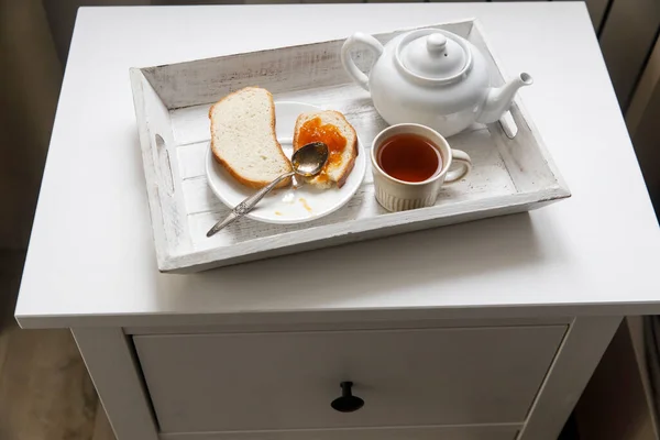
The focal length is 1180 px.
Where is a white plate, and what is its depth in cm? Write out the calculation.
Position in the image: (289, 196)
Edge pixels: (209, 183), (363, 177)
Size in pixels = sqrt((363 - 209)**2 + (183 - 177)**2) = 154 px
Physical size ~ 15.5 cm
Distance from the camera = focal length * physical size / size in pixels = 1180 * 15.5 / 154 = 118.8 cm
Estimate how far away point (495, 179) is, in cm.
122.3
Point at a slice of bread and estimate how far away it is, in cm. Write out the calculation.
Position in the image: (248, 138)
Edge pixels: (233, 92), (263, 186)
Size in pixels = sqrt((263 - 233)**2 + (186 - 92)**2) = 99 px
Physical size ~ 10.1 cm
Distance from the camera = focal length * physical size / size in pixels = 1180 * 10.1 / 99 = 120.4 cm
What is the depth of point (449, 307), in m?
1.13
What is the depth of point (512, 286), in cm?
114.3
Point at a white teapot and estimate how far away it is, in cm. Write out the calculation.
Position in the image: (431, 79)
Edge pixels: (341, 57), (510, 101)
Size in pixels = sqrt((510 - 341)**2 + (101 - 57)**2) = 175 px
Physical size ~ 17.7 cm
Distance from the camera = focal length * physical size / size in pixels = 1180 * 17.7 / 175 = 119.3 cm
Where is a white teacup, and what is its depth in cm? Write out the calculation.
Position in the image: (416, 189)
Edge pixels: (375, 189), (462, 151)
Size in pixels = sqrt((462 - 375)**2 + (189 - 151)**2) = 95 px
Physical size ~ 9.3 cm
Distance from the camera = focal length * physical size / size in pixels = 1180 * 9.3 / 95 = 115.5 cm
